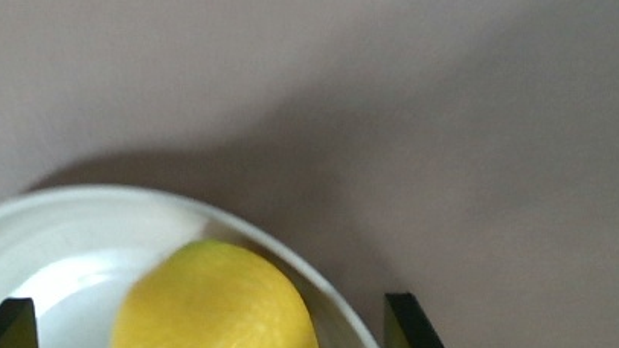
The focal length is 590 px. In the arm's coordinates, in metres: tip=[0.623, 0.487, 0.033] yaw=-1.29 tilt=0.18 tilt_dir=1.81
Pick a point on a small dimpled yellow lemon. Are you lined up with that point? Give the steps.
Small dimpled yellow lemon: pixel (214, 347)
Where the gripper would land: (213, 302)
Gap right in the picture ≈ 0.005 m
Gap up in the picture ≈ -0.001 m
Picture right, in the arm's axes = (cos(yaw), sin(yaw)) = (cos(-1.29), sin(-1.29)) = (0.277, -0.961)
Picture up, in the arm's axes = (-sin(yaw), cos(yaw)) = (0.961, 0.277)
Move = gap right × picture right + gap up × picture up = 0.005 × (0.277, -0.961) + (-0.001) × (0.961, 0.277) = (0.000, -0.005) m
Target = tip + move = (0.623, 0.487) + (0.000, -0.005) = (0.623, 0.482) m
Distance to move = √(0.000² + (-0.005)²) = 0.005 m
Lined up (within 0.02 m)? 0.005 < 0.02, so yes
